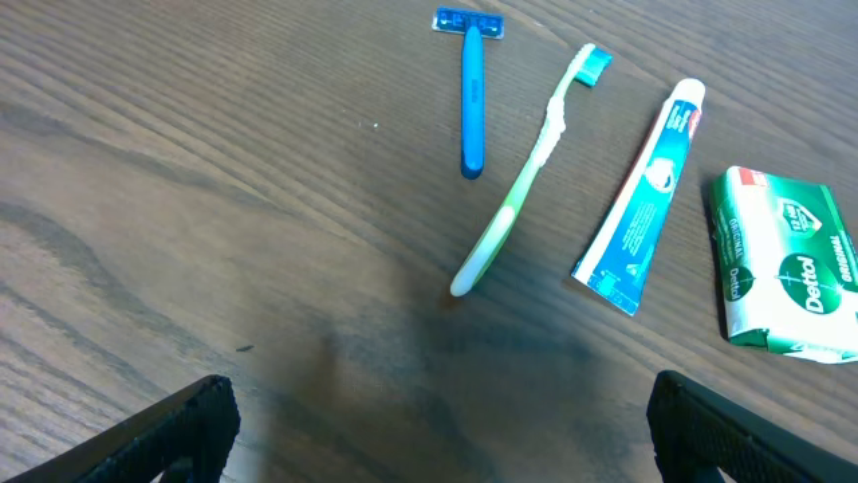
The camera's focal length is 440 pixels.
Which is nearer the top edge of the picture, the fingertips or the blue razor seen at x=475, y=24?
The blue razor seen at x=475, y=24
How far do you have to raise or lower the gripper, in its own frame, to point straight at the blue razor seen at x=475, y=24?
7.5 centimeters up
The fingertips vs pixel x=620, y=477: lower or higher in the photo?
Higher
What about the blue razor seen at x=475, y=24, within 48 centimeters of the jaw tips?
Yes
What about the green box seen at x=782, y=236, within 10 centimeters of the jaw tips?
No
